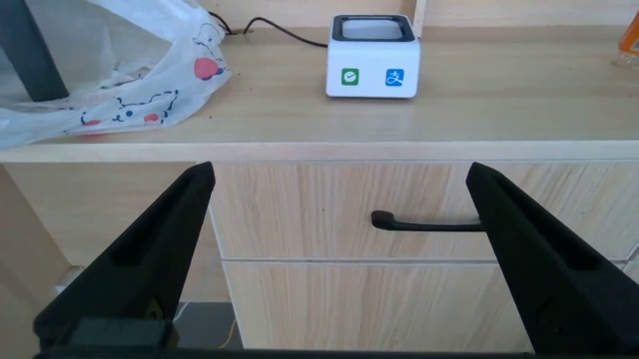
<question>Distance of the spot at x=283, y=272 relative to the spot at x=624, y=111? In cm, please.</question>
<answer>36.2 cm</answer>
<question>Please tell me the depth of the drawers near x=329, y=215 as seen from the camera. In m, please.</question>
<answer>0.303 m</answer>
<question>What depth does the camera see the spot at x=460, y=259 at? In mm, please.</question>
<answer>339 mm</answer>
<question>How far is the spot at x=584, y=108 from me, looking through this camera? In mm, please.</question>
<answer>293 mm</answer>
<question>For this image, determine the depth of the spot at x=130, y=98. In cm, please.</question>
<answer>27.8 cm</answer>
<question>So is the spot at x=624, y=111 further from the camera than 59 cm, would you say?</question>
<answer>no</answer>
